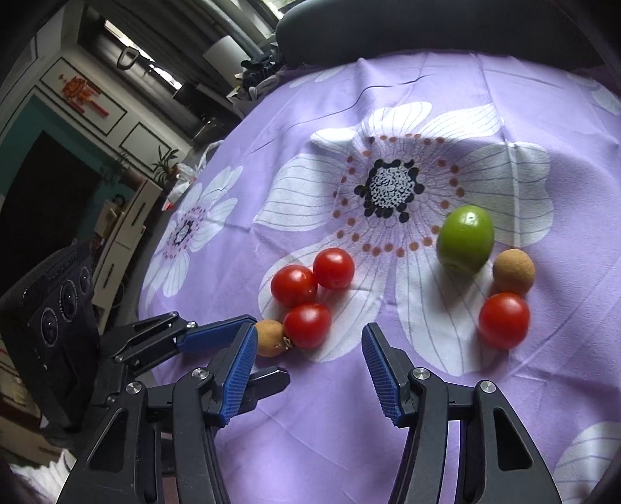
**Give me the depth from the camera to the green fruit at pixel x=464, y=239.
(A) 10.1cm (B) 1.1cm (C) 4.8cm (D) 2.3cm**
A

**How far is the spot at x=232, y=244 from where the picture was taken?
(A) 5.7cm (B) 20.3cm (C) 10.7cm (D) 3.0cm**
B

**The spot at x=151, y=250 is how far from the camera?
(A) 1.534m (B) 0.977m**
A

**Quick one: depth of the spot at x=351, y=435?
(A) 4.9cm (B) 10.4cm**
B

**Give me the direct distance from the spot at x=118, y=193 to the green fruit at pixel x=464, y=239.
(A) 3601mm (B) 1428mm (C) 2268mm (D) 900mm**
C

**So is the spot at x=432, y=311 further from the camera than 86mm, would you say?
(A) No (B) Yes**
B

